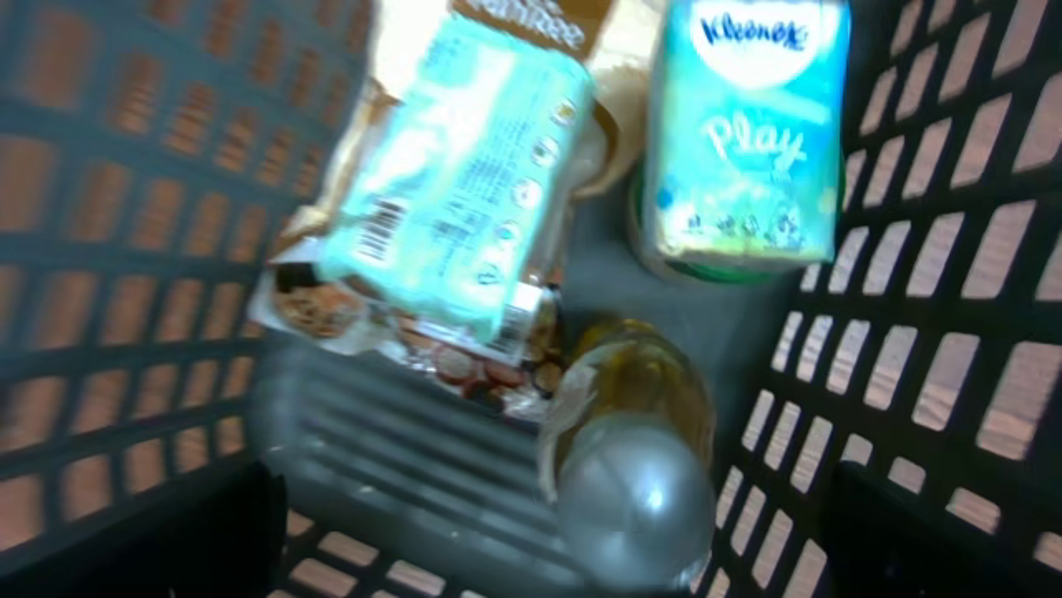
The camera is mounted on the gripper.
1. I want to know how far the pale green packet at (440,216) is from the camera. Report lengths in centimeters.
The distance between the lens and the pale green packet at (440,216) is 21.5 cm.
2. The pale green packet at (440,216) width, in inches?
The span of the pale green packet at (440,216) from edge to edge is 3.0 in.
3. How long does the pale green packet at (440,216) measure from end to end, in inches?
The length of the pale green packet at (440,216) is about 4.9 in.
